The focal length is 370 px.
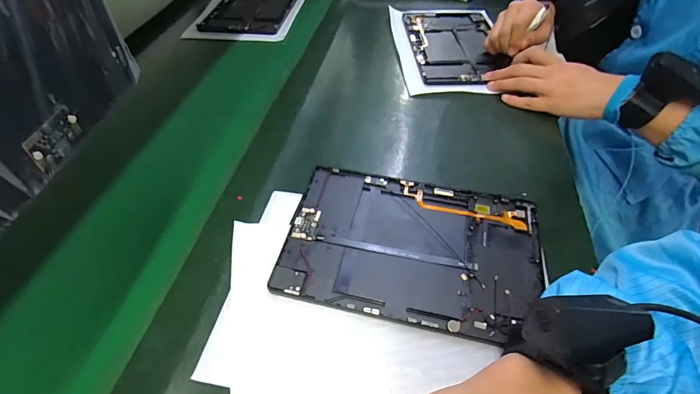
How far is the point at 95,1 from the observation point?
0.740 ft

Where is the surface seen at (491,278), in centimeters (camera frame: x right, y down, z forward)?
(12.6, 7.3, 32.9)

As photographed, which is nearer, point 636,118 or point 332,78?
point 636,118

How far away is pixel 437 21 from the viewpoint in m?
0.690

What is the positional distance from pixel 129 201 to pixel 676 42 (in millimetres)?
729

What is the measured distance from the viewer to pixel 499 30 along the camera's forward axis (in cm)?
57.5

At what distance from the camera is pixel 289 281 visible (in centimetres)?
32.8

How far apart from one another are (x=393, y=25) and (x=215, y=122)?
15.15 inches

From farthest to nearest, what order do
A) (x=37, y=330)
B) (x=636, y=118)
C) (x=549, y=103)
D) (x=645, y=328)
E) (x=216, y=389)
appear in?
(x=549, y=103) → (x=636, y=118) → (x=37, y=330) → (x=216, y=389) → (x=645, y=328)

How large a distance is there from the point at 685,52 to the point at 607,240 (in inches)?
12.30

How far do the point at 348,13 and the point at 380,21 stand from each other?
0.075 metres

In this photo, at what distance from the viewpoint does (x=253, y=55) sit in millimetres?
623

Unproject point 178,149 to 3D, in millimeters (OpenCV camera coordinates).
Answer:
(-216, -60, 465)

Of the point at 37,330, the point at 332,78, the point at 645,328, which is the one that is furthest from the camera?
the point at 332,78

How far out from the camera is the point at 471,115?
0.520 meters

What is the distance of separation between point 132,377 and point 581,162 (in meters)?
0.730

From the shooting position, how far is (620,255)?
32.6 centimetres

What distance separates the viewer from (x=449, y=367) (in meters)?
0.279

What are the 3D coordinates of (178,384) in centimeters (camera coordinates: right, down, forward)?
(-13.0, 14.2, 28.0)

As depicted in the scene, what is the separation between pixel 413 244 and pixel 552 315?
0.157 metres

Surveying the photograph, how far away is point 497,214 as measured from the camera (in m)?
0.376

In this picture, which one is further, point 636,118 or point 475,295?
point 636,118

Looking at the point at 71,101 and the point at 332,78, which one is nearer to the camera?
the point at 71,101
